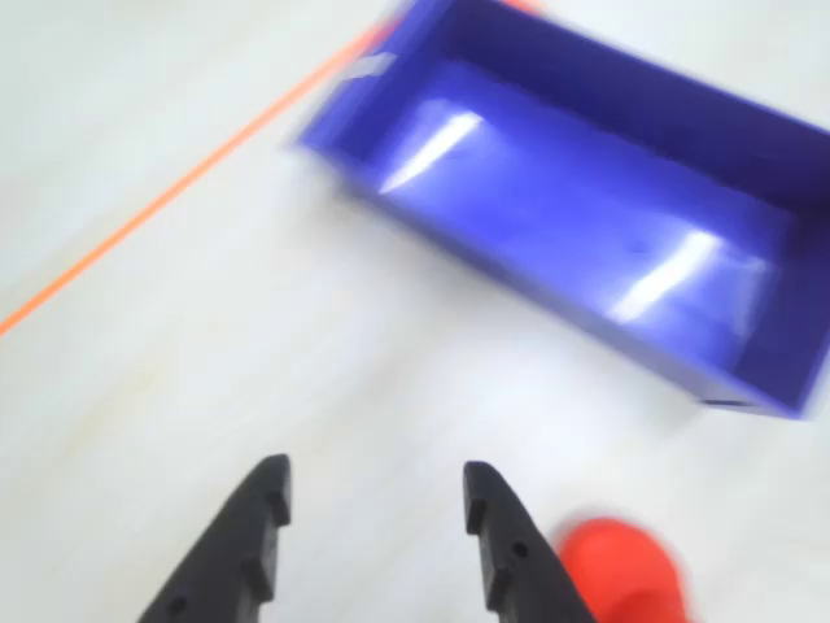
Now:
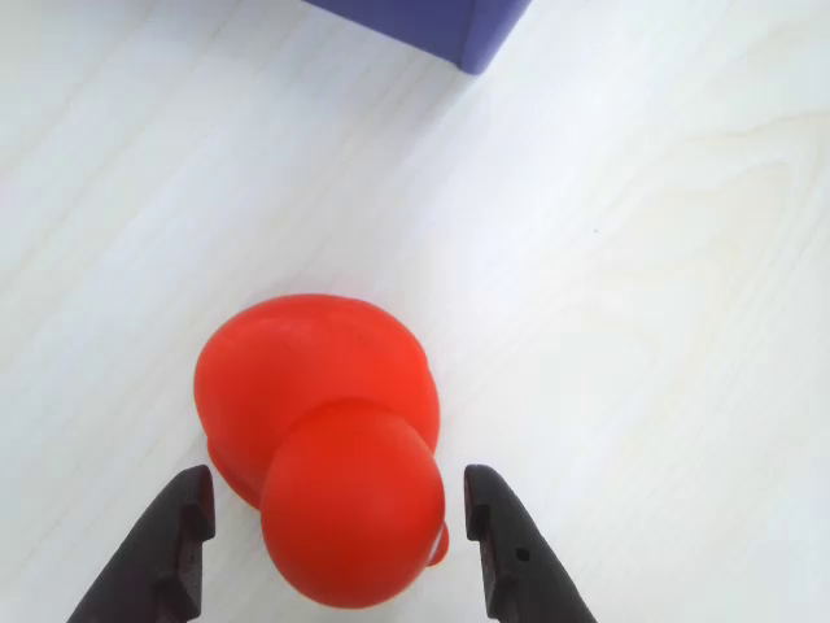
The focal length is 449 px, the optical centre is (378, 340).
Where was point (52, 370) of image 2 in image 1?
[408, 556]
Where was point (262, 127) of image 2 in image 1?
[549, 411]
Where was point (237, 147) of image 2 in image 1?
[532, 422]
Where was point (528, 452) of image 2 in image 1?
out of view
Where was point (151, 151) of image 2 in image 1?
[477, 419]
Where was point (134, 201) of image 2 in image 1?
[465, 449]
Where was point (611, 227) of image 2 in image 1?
out of view
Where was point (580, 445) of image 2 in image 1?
out of view
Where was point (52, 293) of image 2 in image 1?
[412, 503]
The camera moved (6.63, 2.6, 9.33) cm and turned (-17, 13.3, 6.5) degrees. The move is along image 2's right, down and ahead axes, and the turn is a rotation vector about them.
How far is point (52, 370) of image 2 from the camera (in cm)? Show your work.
Match in image 1: (408, 556)
Lens distortion: small
Without the rotation = (408, 556) rotated by (17, -13.3, -6.5) degrees = (320, 411)
Shift in x = 320 - 52 = 268 px
Pixels from centre = 320 - 378 = -58 px
Depth = (focal length * move right - pixels from centre * move ahead) / shift = (449 * 6.63 - (-58) * 9.33) / 268 = (2976.87 - (-541.14)) / 268 = 3518.01 / 268 = 13.1 cm
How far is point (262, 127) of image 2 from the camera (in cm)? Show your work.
Match in image 1: (549, 411)
Lens distortion: small
Without the rotation = (549, 411) rotated by (17, -13.3, -6.5) degrees = (436, 263)
Shift in x = 436 - 262 = 174 px
Pixels from centre = 436 - 378 = 58 px
Depth = (focal length * move right - pixels from centre * move ahead) / shift = (449 * 6.63 - 58 * 9.33) / 174 = (2976.87 - 541.14) / 174 = 2435.73 / 174 = 14.0 cm
